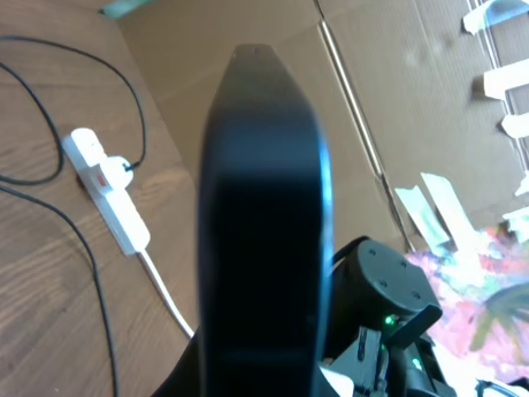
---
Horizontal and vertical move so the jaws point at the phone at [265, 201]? right: 0.2 centimeters, up: 5.0 centimeters
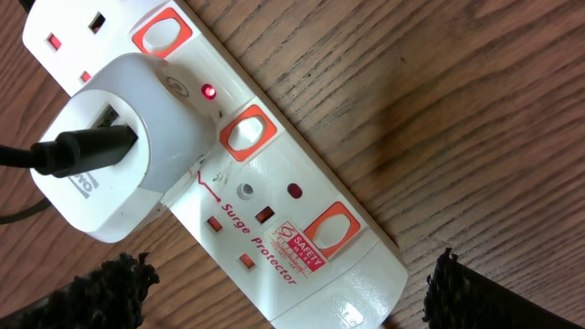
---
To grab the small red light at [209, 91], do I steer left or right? left
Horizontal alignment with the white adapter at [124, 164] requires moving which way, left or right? left
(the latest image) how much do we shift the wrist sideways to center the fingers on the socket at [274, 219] left: 0.7 centimeters
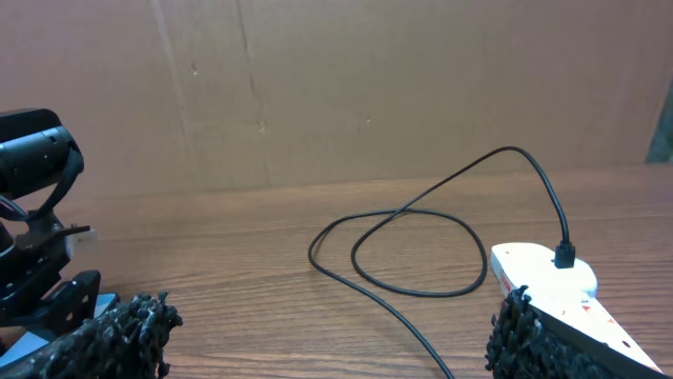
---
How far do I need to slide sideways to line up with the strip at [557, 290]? right: 17.6 centimeters
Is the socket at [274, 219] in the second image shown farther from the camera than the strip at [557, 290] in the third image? no
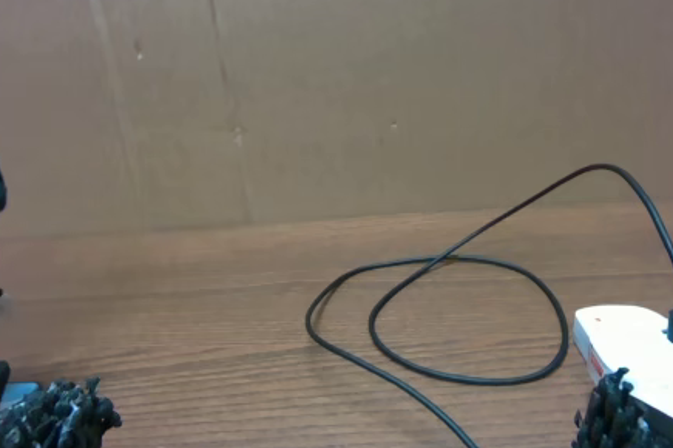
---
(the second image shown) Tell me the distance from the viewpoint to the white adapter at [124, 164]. about 9.5 centimeters
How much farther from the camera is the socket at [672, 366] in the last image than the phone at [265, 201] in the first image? 22.1 centimeters
